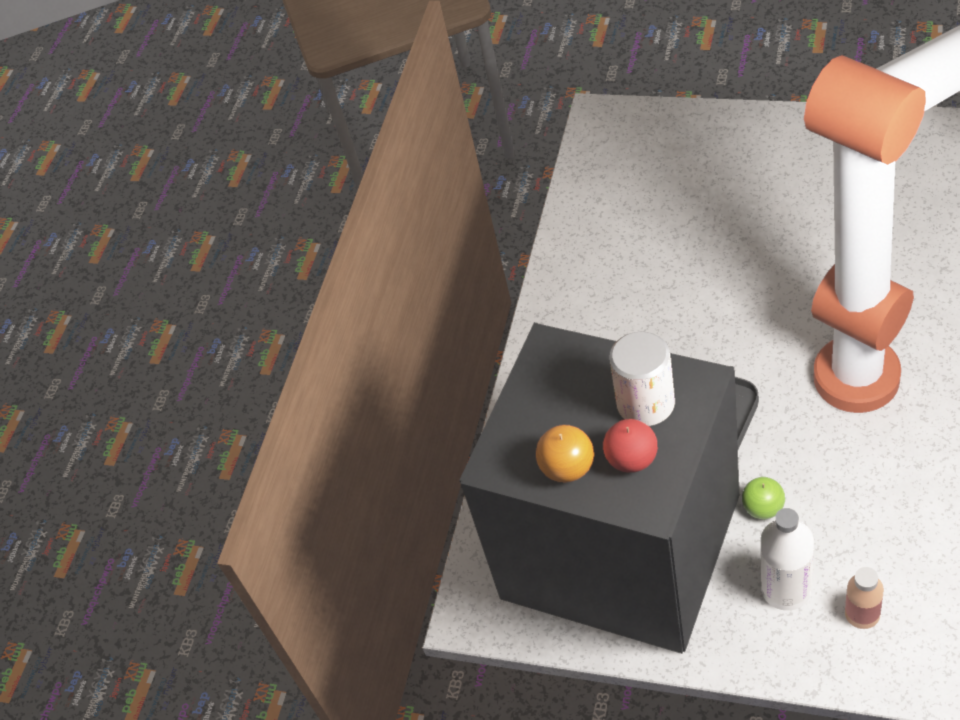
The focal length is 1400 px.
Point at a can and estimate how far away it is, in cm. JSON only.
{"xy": [642, 377], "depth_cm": 170.8}
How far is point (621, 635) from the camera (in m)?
1.98
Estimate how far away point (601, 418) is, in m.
1.81
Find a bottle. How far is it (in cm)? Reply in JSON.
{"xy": [864, 598], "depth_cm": 186.2}
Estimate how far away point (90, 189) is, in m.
3.73
